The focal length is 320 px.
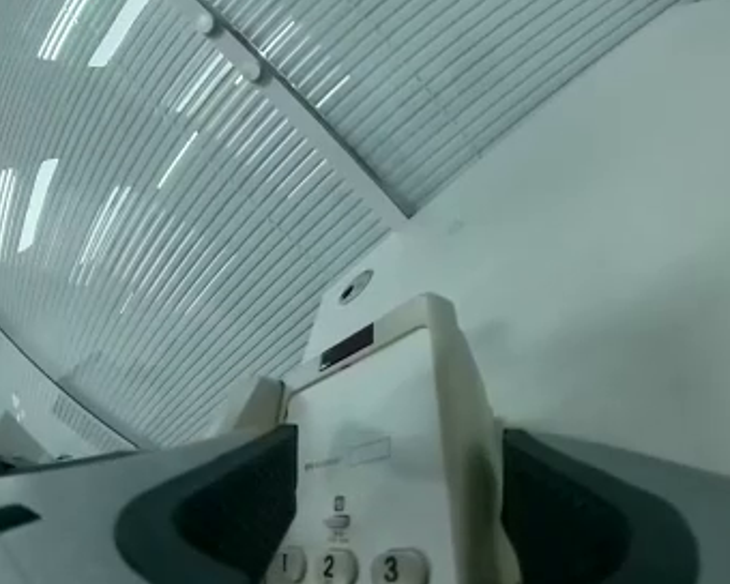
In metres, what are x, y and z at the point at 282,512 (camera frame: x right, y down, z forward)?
(-0.024, 0.063, 0.084)

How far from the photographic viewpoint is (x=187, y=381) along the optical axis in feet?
2.474

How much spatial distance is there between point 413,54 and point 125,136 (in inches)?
20.32

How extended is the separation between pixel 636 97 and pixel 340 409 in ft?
1.346

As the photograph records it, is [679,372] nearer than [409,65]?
Yes

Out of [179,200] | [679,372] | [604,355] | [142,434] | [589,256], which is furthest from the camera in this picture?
[142,434]

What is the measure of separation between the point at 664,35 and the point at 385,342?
0.587 meters

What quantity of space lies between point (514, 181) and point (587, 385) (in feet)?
0.890

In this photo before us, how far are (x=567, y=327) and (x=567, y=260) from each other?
5.7 centimetres

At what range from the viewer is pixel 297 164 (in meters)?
0.500

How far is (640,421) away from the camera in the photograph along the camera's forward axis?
10.3cm

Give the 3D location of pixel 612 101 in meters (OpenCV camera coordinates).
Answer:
(0.283, -0.215, 0.273)

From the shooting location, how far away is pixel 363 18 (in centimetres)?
38.5

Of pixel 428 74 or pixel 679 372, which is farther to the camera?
pixel 428 74

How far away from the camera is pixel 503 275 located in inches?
9.49

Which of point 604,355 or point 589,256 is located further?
point 589,256

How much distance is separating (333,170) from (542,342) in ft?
1.410

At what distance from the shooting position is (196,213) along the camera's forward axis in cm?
54.8

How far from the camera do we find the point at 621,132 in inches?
9.18

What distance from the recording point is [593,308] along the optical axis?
15.7cm

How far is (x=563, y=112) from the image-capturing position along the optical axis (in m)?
0.352

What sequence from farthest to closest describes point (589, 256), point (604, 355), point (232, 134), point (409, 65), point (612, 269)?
point (232, 134), point (409, 65), point (589, 256), point (612, 269), point (604, 355)

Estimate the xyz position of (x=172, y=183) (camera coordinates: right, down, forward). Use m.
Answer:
(-0.347, -0.187, 0.521)
